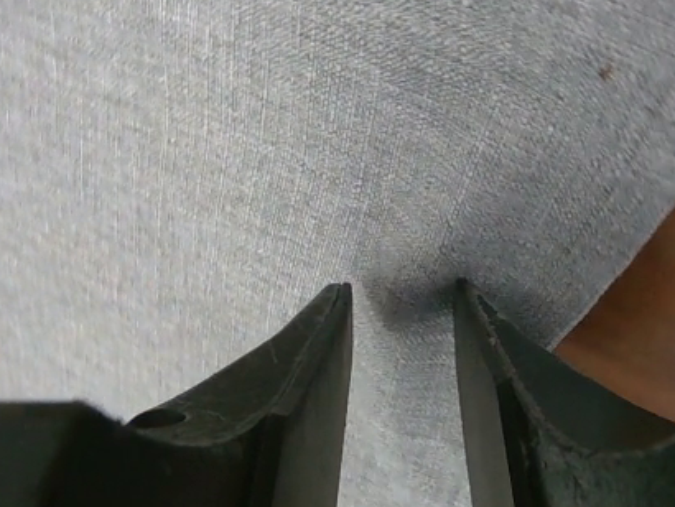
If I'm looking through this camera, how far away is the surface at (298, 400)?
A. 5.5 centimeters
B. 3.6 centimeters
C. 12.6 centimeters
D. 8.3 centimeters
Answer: D
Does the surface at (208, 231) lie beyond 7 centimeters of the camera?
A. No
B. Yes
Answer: B
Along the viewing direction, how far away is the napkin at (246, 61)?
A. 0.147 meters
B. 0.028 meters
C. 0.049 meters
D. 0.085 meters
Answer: A
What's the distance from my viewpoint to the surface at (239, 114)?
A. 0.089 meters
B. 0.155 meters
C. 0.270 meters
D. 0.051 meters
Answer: B
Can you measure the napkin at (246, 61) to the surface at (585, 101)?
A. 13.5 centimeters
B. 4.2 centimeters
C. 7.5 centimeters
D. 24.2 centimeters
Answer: C
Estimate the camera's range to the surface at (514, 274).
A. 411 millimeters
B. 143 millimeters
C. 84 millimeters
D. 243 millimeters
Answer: B
